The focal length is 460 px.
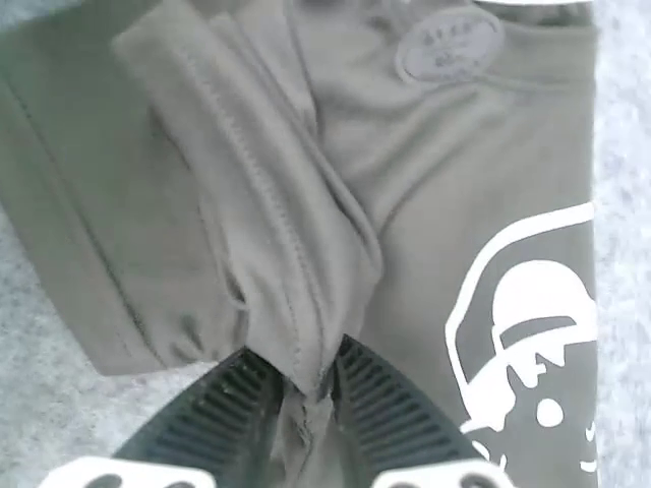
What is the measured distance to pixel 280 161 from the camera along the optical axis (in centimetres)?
13.1

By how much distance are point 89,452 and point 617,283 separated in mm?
221

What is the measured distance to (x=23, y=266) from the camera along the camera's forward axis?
149 mm

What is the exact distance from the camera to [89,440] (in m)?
0.163

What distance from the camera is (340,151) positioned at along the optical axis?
0.148 meters

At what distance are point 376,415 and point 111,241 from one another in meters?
0.098

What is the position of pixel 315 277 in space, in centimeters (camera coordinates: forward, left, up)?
(13.0, 0.5, -0.9)

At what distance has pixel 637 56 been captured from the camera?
0.604 feet

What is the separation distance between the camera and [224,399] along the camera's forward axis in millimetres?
95

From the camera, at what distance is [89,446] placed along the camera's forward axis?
0.164 m

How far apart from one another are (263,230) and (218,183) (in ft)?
0.063

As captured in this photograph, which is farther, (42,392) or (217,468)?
(42,392)

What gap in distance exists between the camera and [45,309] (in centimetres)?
15.3

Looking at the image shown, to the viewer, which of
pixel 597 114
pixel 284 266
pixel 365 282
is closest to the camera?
pixel 284 266

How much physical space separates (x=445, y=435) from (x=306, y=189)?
75 mm

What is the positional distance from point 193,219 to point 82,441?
0.094 m

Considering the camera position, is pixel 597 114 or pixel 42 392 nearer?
pixel 42 392

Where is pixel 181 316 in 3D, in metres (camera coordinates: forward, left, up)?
(0.146, 0.049, -0.023)

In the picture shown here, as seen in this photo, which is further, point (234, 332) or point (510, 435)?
point (510, 435)

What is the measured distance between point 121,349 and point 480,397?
0.406 ft

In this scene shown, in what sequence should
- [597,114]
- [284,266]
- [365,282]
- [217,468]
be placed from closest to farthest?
1. [217,468]
2. [284,266]
3. [365,282]
4. [597,114]

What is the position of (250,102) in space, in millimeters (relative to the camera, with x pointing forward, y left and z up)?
(130, 24, 40)

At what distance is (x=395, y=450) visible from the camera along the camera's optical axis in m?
0.082
